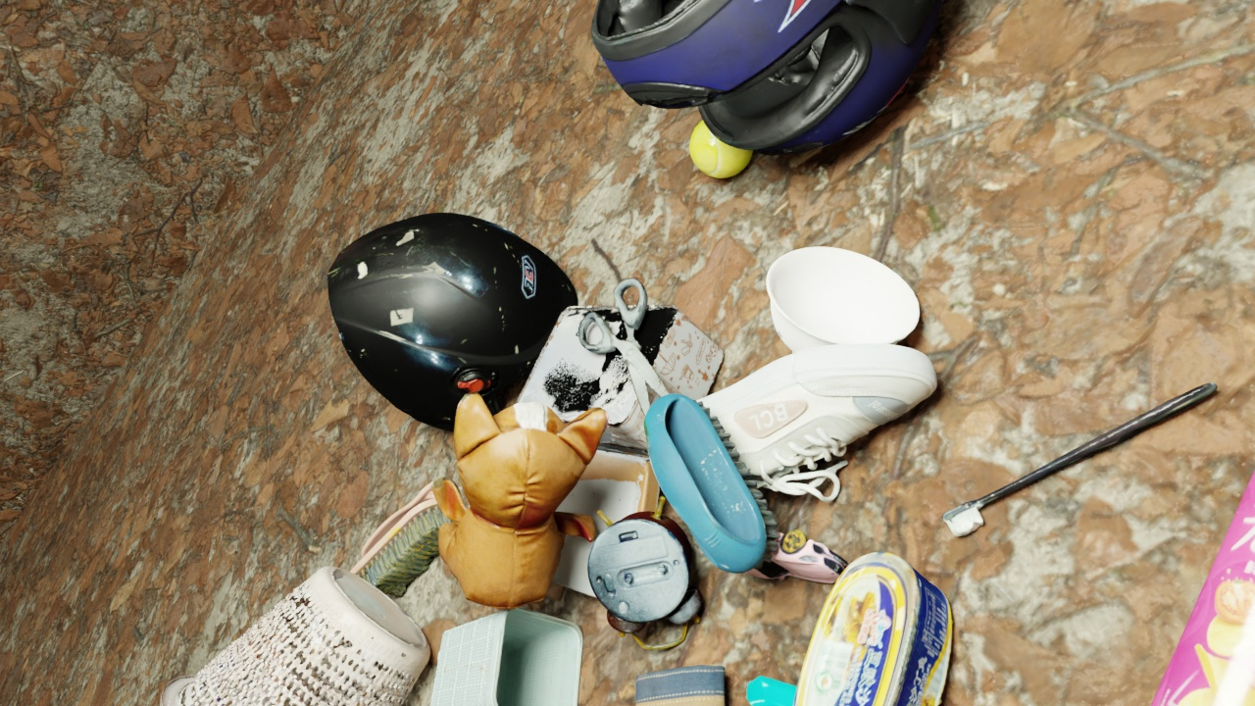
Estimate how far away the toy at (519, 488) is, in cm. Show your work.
Opposite edges: (519, 403), (519, 607)
True span across the view ≈ 17.1 cm
Span in pixels = 607 − 403 = 204 px
Focal length ≈ 900 px
Distance from the camera = focal length × true span ÷ span in pixels = 900 × 17.1 ÷ 204 = 75.4 cm
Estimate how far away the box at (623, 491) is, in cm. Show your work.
Opposite edges: (693, 325), (555, 583)
True span across the view ≈ 27.6 cm
Span in pixels = √((693 − 555)² + (583 − 325)²) = 293 px
Distance from the camera = focal length × true span ÷ span in pixels = 900 × 27.6 ÷ 293 = 84.8 cm
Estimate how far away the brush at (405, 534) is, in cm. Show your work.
Opposite edges: (432, 485), (351, 572)
True span across the view ≈ 13.7 cm
Span in pixels = √((432 − 351)² + (572 − 485)²) = 119 px
Distance from the camera = focal length × true span ÷ span in pixels = 900 × 13.7 ÷ 119 = 103.6 cm
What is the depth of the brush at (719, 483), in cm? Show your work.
Opposite edges: (655, 400), (759, 567)
True span across the view ≈ 14.1 cm
Span in pixels = √((759 − 655)² + (567 − 400)²) = 197 px
Distance from the camera = focal length × true span ÷ span in pixels = 900 × 14.1 ÷ 197 = 64.4 cm
